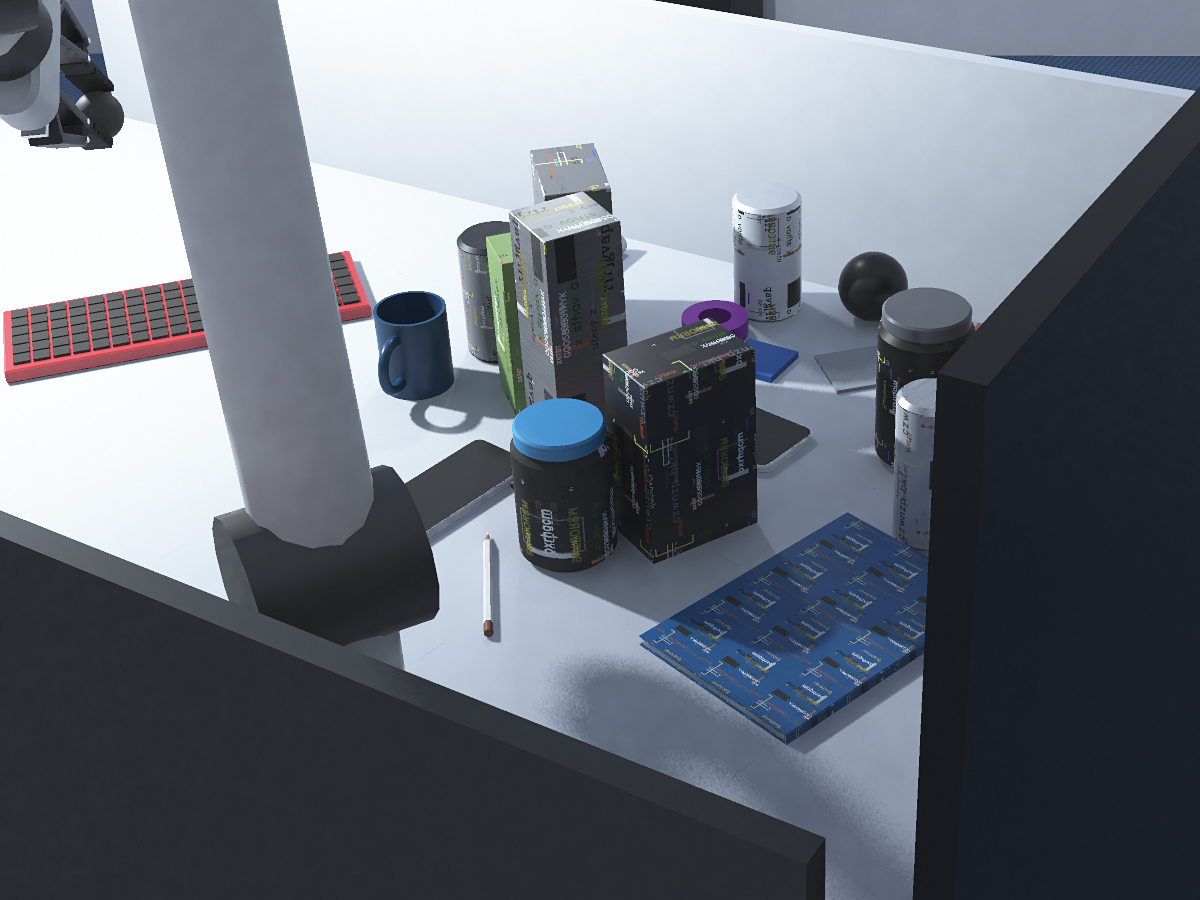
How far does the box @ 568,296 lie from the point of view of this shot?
156 cm
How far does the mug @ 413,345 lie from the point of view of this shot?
172 cm
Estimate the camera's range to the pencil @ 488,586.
150 cm
